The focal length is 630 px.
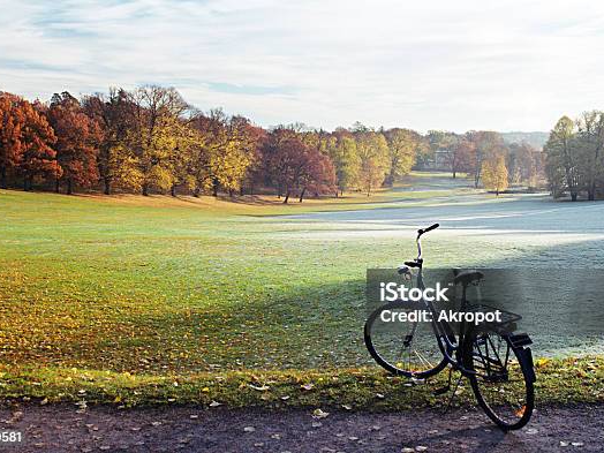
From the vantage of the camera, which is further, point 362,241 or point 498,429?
point 362,241

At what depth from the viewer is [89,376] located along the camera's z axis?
26.8ft

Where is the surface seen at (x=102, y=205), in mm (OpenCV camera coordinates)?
(-18779, -1947, 58816)

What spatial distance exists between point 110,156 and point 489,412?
226ft

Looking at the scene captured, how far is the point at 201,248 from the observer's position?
24523 millimetres

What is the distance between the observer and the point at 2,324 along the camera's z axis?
1336 cm

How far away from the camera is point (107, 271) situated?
1889cm

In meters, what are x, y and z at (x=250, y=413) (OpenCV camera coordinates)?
(-0.53, 1.91, 6.42)

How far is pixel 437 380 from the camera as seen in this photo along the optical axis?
23.8ft

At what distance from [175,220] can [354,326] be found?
37209 mm

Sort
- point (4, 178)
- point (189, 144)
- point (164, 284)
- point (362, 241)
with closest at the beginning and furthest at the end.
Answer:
1. point (164, 284)
2. point (362, 241)
3. point (4, 178)
4. point (189, 144)

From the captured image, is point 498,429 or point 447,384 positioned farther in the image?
point 447,384

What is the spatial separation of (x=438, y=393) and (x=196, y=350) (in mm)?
5793

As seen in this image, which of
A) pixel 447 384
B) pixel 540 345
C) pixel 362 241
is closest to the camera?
pixel 447 384

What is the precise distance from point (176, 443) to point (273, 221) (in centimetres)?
4207

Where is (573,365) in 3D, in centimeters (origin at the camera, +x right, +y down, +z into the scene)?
(354, 182, 815)

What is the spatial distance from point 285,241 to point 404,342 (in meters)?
19.6

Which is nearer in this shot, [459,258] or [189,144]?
[459,258]

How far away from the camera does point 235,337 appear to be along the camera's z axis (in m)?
12.4

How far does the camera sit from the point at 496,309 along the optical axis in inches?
238

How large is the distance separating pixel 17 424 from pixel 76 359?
516 centimetres

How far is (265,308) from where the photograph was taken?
46.7 ft

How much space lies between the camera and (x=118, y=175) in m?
69.4
